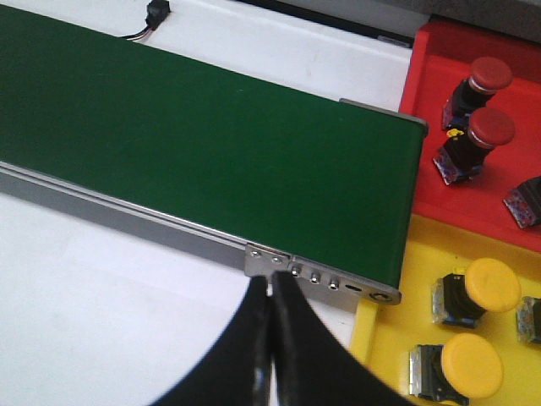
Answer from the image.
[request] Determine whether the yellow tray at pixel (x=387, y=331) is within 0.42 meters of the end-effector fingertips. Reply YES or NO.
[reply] YES
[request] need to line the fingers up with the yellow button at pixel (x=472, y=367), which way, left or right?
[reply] right
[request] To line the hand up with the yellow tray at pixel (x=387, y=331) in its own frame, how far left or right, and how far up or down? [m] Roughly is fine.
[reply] right 0.09 meters, down 0.15 meters
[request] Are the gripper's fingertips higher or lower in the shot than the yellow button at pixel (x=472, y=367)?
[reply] higher
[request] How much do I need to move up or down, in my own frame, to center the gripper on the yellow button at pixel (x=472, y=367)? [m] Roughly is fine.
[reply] down 0.12 meters
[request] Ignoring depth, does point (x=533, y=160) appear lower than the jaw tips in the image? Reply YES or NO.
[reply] NO
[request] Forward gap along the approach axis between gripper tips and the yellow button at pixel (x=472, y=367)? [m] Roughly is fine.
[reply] approximately 0.11 meters
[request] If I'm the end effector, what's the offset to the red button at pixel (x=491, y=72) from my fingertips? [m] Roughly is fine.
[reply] right 0.20 meters, up 0.04 meters, forward 0.30 meters
